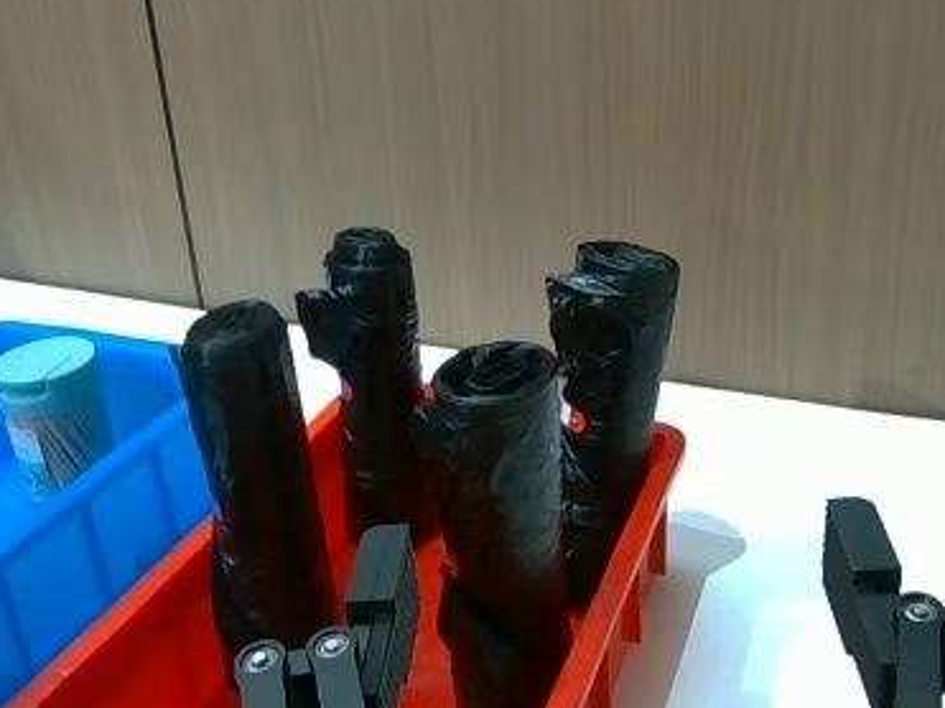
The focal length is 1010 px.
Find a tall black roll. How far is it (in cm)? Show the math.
Location: (490, 429)
Edge pixels: (449, 553), (559, 547)
Span in the image = √((559 − 449)² + (553 − 547)²) = 110 px
Actual span ≈ 3.9 cm
Depth = focal length × actual span / span in the image = 1010 × 3.9 / 110 = 35.8 cm
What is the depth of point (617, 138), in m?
0.613
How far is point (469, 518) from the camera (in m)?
0.346
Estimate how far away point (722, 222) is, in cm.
61.3
